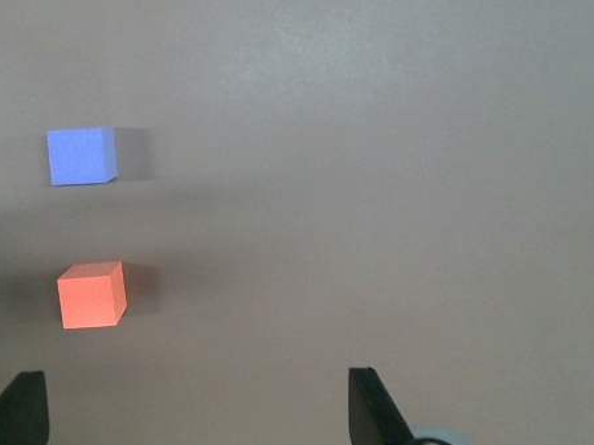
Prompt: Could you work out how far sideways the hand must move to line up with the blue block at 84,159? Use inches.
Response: 5.8 inches to the left

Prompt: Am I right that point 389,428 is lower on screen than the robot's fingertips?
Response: yes

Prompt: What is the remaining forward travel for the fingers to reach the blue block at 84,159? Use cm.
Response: 40.4 centimetres

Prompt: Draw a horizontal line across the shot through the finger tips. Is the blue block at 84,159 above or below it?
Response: above

